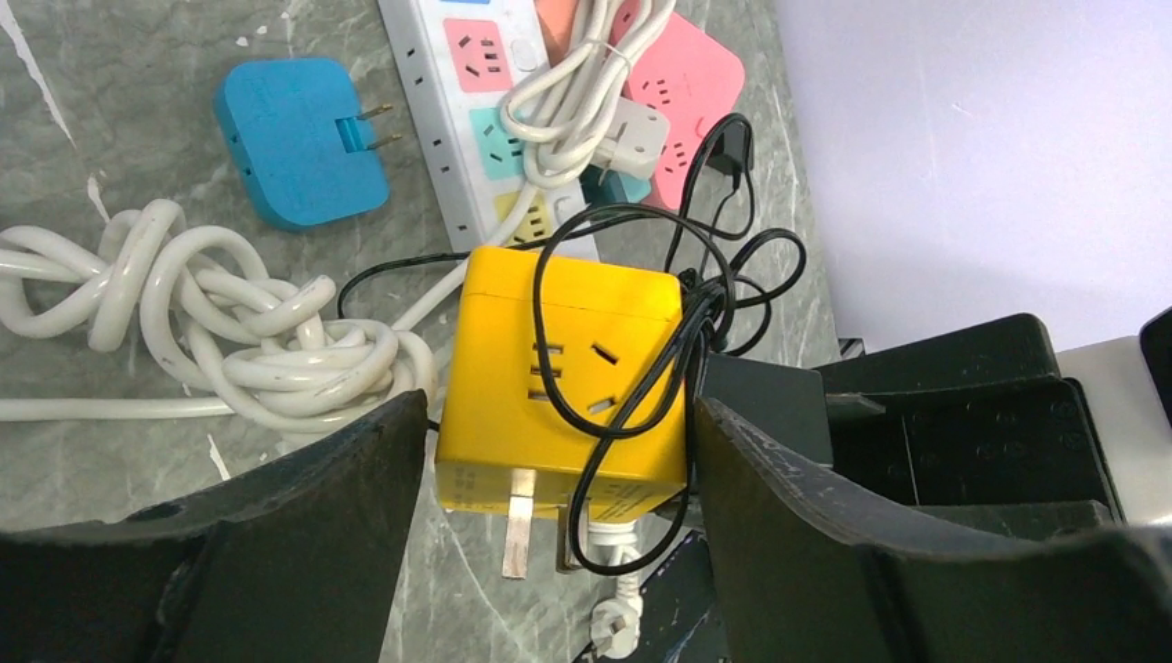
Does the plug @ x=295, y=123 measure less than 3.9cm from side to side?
no
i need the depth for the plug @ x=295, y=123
238mm
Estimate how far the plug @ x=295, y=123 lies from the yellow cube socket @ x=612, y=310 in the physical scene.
169mm
